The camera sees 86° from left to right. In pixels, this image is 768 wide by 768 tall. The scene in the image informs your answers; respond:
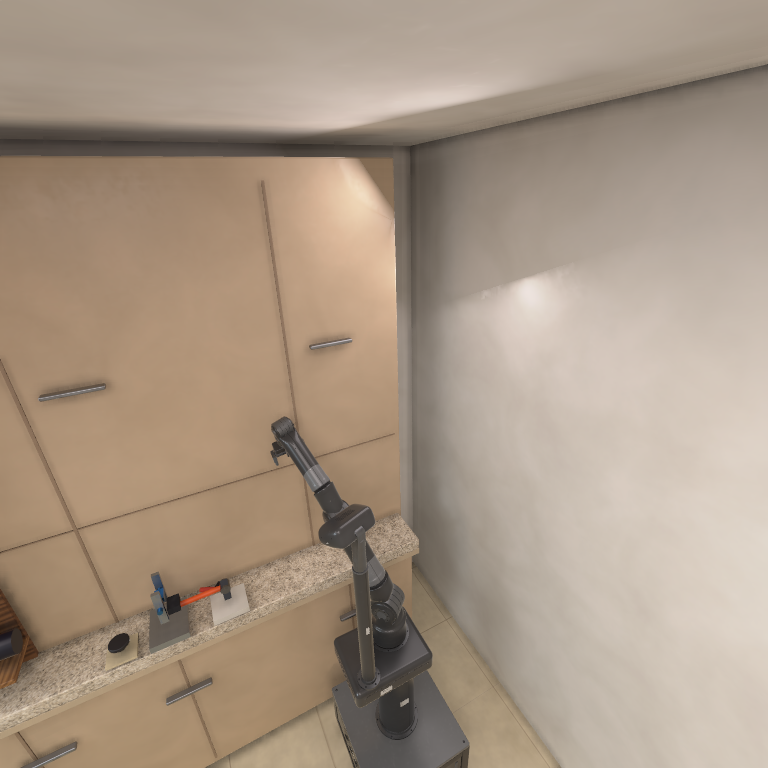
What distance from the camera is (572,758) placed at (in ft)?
6.10

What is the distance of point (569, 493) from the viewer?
1525mm

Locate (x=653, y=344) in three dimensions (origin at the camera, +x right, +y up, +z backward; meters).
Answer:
(0.740, 0.108, -1.130)

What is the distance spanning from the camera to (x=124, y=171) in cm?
120.0

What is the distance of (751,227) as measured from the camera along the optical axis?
2.913 feet

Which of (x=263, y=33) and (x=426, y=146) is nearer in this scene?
(x=263, y=33)

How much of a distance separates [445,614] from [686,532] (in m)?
1.92

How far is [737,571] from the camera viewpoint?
1.06 m

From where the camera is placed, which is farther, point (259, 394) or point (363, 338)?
point (363, 338)

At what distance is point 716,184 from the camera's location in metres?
0.93

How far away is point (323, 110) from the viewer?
1086mm

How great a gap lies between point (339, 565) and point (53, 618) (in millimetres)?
1118

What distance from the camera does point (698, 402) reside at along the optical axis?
3.476 feet

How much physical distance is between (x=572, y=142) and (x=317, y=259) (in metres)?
0.91

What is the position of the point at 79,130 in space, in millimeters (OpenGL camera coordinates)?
(-918, 764, -1240)

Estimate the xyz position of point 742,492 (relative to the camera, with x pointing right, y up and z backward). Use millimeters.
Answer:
(884, -267, -1014)

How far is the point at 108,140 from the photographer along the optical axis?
1.45m

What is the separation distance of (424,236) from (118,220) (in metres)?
1.28

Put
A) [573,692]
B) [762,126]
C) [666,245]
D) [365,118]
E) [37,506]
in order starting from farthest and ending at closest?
[573,692] > [37,506] > [365,118] > [666,245] > [762,126]

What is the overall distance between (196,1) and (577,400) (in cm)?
136.8

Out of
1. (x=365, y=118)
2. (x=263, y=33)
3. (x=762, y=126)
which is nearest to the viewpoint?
(x=263, y=33)

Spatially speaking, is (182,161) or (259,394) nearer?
(182,161)

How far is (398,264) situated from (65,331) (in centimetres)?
144.5
